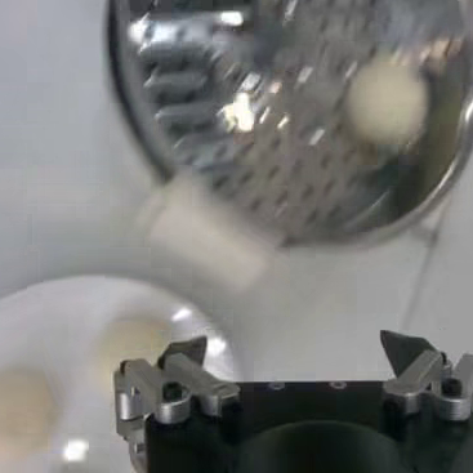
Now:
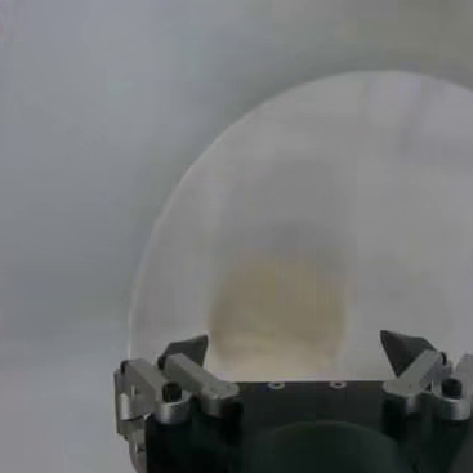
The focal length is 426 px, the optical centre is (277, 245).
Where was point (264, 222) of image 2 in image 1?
[23, 347]
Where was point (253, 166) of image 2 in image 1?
[23, 315]
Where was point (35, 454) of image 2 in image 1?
out of view
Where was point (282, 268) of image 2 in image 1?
[26, 378]
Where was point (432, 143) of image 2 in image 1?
[151, 323]
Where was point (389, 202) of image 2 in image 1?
[115, 351]
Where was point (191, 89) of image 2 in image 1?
[3, 254]
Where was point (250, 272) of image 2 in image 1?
[2, 377]
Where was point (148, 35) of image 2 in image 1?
out of view
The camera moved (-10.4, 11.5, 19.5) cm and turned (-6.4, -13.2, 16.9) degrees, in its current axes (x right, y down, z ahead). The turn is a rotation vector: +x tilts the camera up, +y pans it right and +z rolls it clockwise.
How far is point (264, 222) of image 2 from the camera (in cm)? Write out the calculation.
Same point in image 1: (23, 347)
Lens distortion: small
Without the rotation = (23, 347) rotated by (6.4, 13.2, -16.9) degrees = (173, 339)
Shift in y = 339 - 222 = 117 px
Pixels from centre = 339 - 245 = 94 px
Depth = (focal length * move down - pixels from centre * move ahead) / shift = (426 * 11.5 - 94 * 19.5) / 117 = (4899 - 1833) / 117 = 3066 / 117 = 26.2 cm
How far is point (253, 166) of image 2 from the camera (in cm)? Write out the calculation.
Same point in image 1: (23, 315)
Lens distortion: small
Without the rotation = (23, 315) rotated by (6.4, 13.2, -16.9) degrees = (164, 312)
Shift in y = 312 - 166 = 146 px
Pixels from centre = 312 - 245 = 67 px
Depth = (focal length * move down - pixels from centre * move ahead) / shift = (426 * 11.5 - 67 * 19.5) / 146 = (4899 - 1306.5) / 146 = 3592.5 / 146 = 24.6 cm
